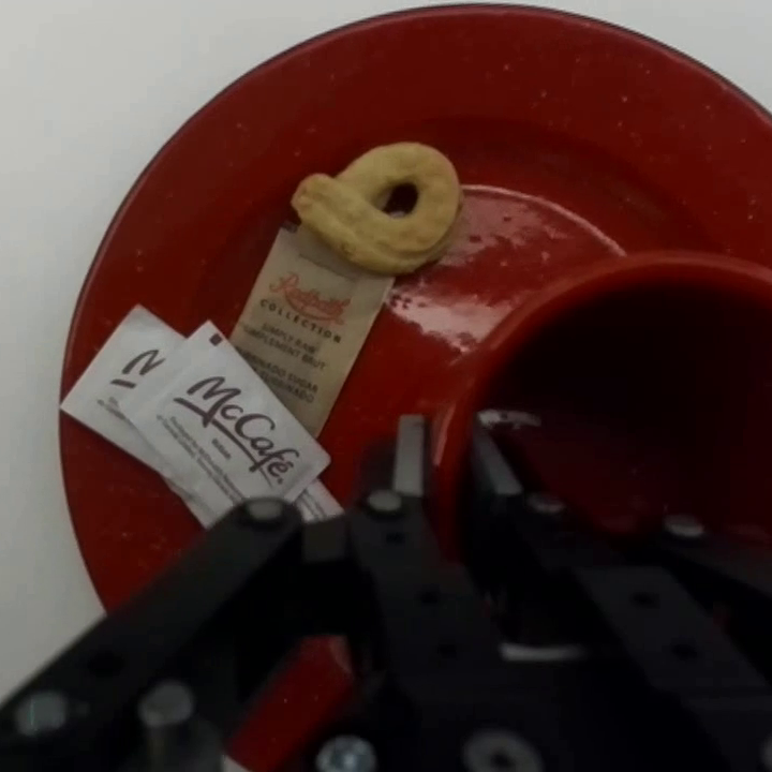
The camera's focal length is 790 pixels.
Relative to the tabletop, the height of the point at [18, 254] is 0 mm.
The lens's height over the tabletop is 271 mm.
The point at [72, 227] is 0 mm above the tabletop.
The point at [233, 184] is 15 mm above the tabletop.
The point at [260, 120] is 18 mm above the tabletop.
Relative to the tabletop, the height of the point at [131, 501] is 17 mm.
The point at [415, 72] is 16 mm above the tabletop.
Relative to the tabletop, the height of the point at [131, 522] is 17 mm.
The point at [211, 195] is 16 mm above the tabletop.
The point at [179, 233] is 17 mm above the tabletop.
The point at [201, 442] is 22 mm above the tabletop.
